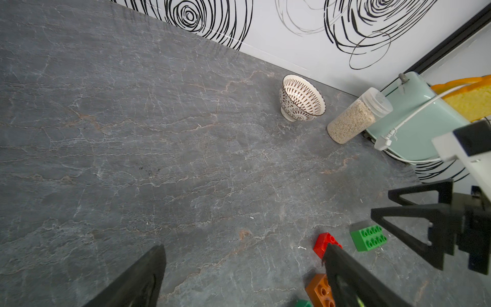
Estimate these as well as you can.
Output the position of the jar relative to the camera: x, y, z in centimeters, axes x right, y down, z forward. (27.1, -9.7, 36.2)
